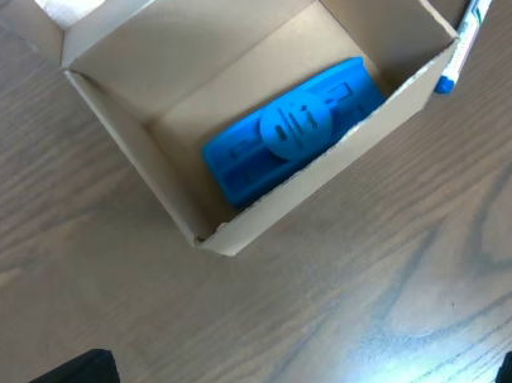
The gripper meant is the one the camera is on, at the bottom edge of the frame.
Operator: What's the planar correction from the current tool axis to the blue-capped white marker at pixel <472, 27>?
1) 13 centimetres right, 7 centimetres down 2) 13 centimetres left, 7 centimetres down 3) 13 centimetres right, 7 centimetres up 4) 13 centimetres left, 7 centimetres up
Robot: 3) 13 centimetres right, 7 centimetres up
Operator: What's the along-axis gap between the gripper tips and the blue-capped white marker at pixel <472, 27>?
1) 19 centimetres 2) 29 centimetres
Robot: 2) 29 centimetres
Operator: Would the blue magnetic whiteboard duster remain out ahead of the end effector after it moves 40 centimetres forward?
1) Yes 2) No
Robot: 2) No
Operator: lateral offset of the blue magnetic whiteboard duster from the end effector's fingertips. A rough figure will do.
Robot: 1 centimetre left
